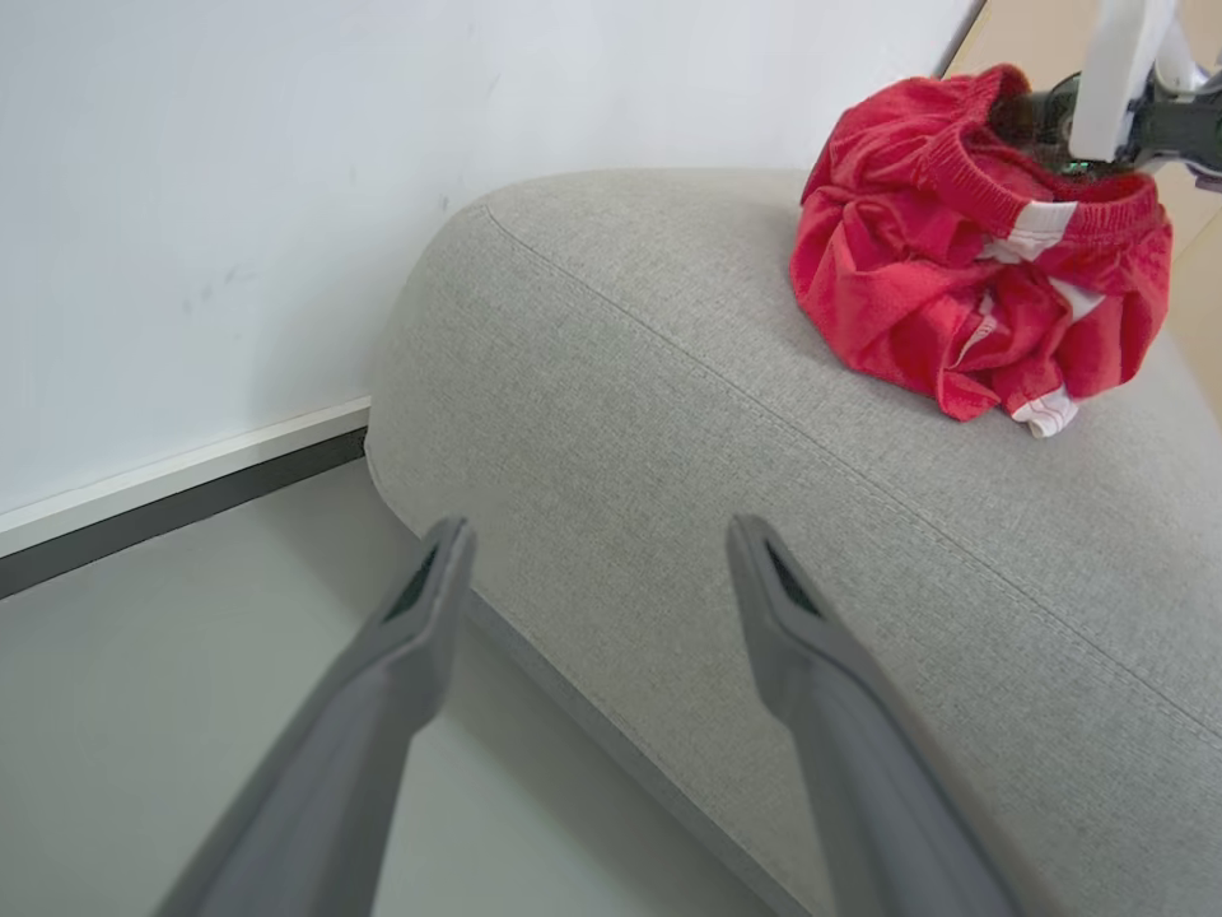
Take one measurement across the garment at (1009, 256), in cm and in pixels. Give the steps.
Physical size ≈ 19.6 cm
Edge pixels: (818, 160), (1157, 330)
Apparent size = √((1157 − 818)² + (330 − 160)²) = 379 px
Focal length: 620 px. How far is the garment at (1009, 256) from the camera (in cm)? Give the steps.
Depth = focal length × physical size ÷ apparent size = 620 × 19.6 ÷ 379 = 32.1 cm
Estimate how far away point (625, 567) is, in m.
0.337
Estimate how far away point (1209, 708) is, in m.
0.243
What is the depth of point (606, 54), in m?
0.554
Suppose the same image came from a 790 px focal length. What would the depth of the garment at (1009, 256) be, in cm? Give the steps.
Depth = focal length × physical size ÷ apparent size = 790 × 19.6 ÷ 379 = 40.9 cm
